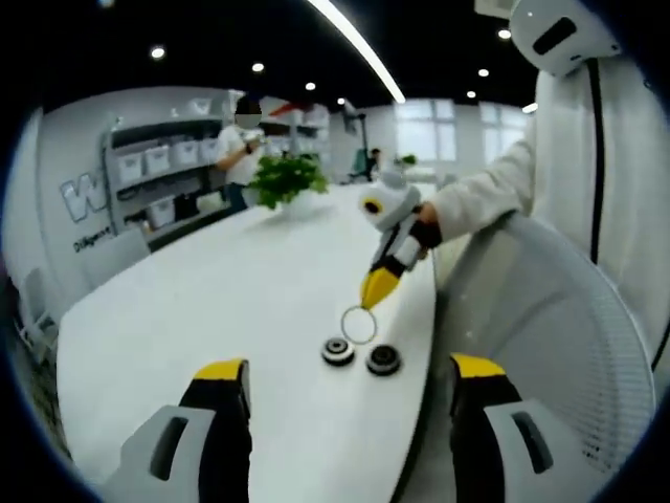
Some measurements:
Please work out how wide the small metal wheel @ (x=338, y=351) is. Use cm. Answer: 4.2 centimetres
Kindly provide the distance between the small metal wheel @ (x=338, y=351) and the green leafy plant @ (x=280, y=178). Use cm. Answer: 77.3 centimetres
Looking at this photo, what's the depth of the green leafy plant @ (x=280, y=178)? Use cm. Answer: 84.7 centimetres
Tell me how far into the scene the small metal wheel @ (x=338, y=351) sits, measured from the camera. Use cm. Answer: 26.5 centimetres
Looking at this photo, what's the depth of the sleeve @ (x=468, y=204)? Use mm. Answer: 287 millimetres
